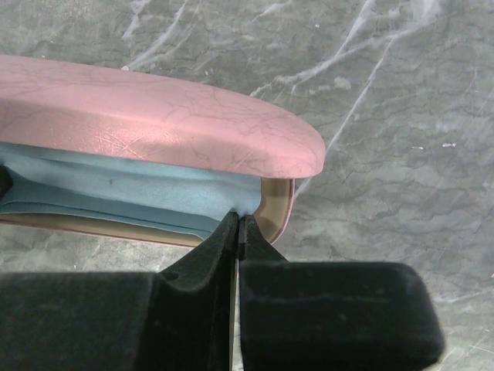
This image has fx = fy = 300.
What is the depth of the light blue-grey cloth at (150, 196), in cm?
14.5
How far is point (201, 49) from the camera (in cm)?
14.8
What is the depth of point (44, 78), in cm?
9.5
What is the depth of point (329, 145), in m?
0.16
